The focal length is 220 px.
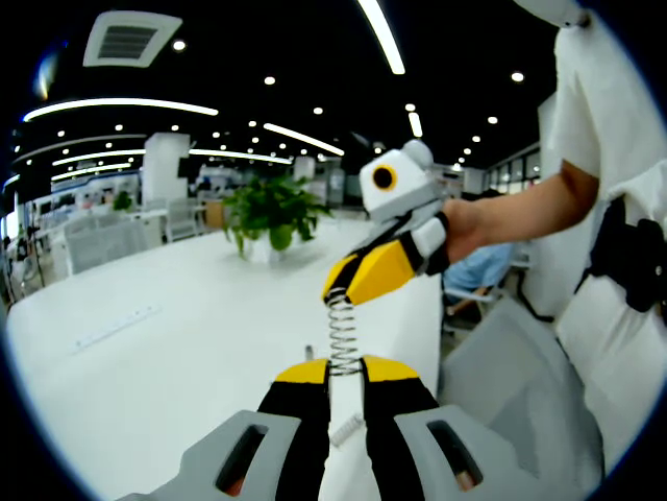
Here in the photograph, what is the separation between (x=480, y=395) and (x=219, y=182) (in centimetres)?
625.0

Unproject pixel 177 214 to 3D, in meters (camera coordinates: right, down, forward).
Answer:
(-2.215, -0.555, 2.368)

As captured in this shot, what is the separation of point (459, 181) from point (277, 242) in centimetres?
586.6

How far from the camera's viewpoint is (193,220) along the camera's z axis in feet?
8.466

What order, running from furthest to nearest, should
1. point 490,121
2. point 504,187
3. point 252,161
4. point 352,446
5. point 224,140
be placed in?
point 252,161, point 224,140, point 504,187, point 490,121, point 352,446

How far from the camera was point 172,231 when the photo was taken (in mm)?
2327

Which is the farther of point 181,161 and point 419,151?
point 181,161

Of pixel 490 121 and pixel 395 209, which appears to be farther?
pixel 490 121

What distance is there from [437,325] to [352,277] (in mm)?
367

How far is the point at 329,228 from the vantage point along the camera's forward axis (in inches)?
56.81

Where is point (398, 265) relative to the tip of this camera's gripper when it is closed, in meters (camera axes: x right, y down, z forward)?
(0.032, -0.052, 0.018)

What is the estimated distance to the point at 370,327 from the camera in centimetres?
42.3

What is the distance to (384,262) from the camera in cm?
12.9

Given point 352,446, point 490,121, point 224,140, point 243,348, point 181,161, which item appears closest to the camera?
point 352,446

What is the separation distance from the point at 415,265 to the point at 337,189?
5.452 m

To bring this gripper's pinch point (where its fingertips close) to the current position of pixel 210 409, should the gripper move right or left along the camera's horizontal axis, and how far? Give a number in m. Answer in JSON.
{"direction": "left", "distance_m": 0.171}

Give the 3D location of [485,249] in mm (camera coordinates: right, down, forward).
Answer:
(759, -29, 990)

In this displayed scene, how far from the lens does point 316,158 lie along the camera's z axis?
223.19 inches

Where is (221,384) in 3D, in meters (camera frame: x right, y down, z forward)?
(-0.169, 0.183, 0.241)

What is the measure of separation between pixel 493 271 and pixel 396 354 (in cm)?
91.9

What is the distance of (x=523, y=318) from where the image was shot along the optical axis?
0.663 ft

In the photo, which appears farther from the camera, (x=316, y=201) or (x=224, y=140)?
(x=224, y=140)

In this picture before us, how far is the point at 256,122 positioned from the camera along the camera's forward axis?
4.314 metres

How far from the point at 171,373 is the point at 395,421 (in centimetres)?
35.4

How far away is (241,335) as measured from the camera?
1.171ft

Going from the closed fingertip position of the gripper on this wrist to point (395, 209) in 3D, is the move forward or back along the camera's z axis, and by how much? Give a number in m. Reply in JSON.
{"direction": "forward", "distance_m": 0.099}

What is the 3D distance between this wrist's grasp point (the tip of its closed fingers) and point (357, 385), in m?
0.206
